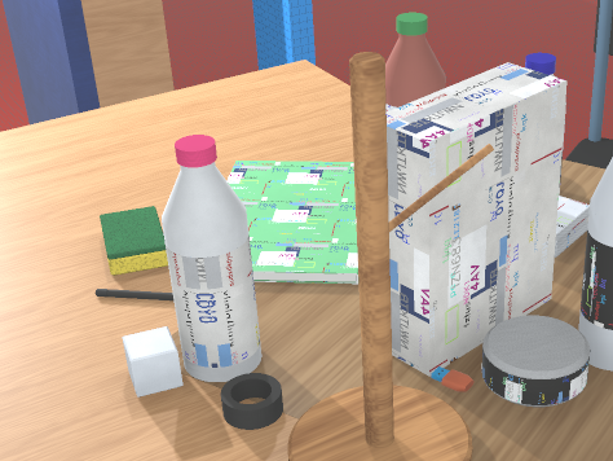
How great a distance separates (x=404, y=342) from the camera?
2.820ft

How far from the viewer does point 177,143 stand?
31.41 inches

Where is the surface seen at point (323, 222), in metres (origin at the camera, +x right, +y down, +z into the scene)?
(0.018, -0.008, 1.067)

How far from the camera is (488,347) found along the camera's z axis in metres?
0.82

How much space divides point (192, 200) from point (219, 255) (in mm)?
47

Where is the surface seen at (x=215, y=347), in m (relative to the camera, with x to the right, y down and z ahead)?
(-0.073, 0.094, 0.847)

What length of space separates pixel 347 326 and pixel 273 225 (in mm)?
183

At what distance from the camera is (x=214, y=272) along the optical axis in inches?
32.03

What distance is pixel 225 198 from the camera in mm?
805

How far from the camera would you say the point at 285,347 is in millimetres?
900

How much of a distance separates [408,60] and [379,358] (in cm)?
39.9

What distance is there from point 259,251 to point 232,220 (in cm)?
21.9

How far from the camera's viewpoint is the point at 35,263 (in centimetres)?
105.3

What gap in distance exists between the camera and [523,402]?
2.636 feet
